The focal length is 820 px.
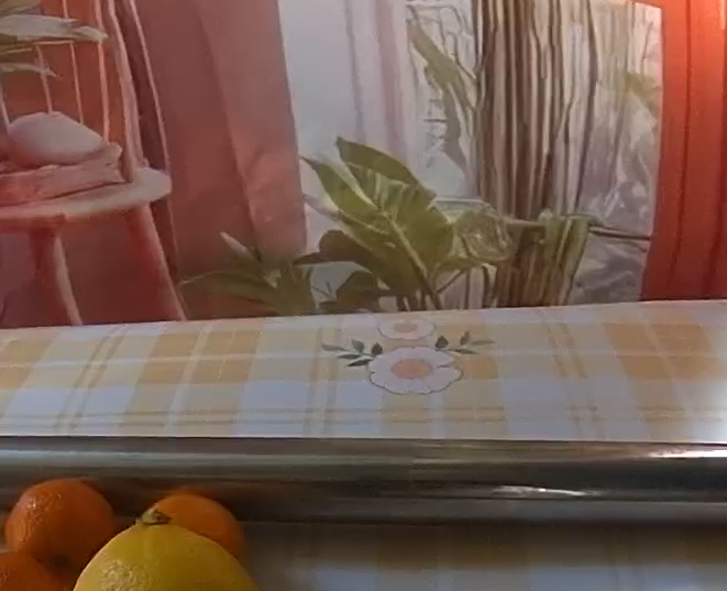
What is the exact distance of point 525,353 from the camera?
355mm

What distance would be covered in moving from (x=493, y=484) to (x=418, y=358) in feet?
0.366

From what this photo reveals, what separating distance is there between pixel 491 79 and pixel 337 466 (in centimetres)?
42.1

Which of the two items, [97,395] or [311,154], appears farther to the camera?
[311,154]

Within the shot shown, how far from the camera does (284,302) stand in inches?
28.31

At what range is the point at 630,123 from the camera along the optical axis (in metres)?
0.589

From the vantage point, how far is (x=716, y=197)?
604mm

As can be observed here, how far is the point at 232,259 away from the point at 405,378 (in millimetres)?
393

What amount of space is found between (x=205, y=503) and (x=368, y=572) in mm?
56

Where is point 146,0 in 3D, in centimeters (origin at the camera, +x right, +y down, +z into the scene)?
(-15.3, -23.2, 59.4)

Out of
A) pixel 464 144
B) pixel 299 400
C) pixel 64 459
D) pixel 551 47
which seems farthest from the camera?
pixel 464 144

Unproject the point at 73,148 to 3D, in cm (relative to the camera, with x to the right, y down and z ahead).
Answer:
(-23.6, -13.0, 65.8)

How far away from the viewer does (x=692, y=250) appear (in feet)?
2.048

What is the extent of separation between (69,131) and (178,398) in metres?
0.402

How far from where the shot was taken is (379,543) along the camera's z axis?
0.256 m

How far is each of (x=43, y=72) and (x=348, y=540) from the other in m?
0.517

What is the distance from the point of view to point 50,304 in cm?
72.6

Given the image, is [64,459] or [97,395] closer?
[64,459]

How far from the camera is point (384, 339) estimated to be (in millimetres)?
371

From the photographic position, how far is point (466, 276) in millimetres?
673

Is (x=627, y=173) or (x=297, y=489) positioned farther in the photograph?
(x=627, y=173)

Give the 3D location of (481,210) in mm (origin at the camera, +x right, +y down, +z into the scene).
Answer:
(94, -68, 647)

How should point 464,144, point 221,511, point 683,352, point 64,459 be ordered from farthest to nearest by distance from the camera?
point 464,144
point 683,352
point 64,459
point 221,511
